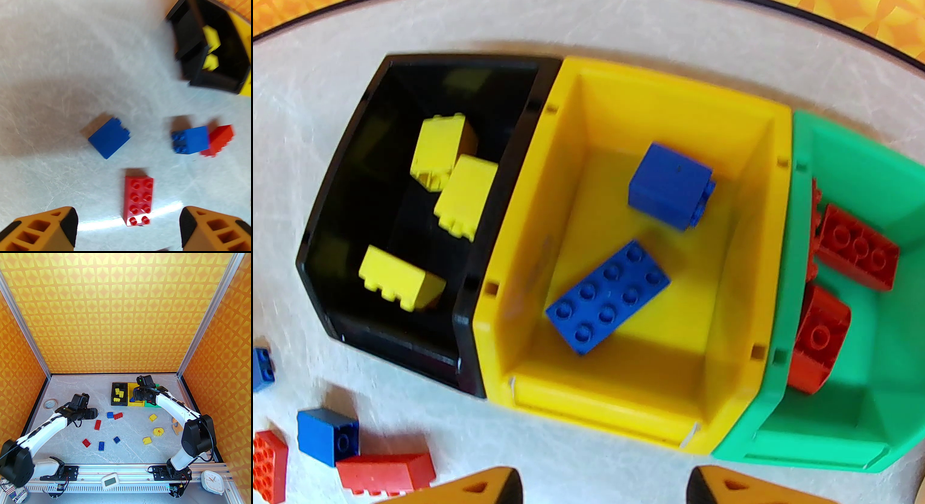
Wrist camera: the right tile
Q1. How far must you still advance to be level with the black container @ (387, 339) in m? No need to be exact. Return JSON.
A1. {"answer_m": 0.10}

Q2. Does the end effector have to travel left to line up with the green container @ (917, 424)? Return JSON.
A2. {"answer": false}

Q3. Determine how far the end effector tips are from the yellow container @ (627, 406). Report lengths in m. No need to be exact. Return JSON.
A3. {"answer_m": 0.10}

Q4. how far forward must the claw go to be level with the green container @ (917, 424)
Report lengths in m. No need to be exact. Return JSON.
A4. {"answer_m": 0.04}

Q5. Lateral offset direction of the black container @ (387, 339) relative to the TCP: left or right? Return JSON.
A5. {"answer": "left"}

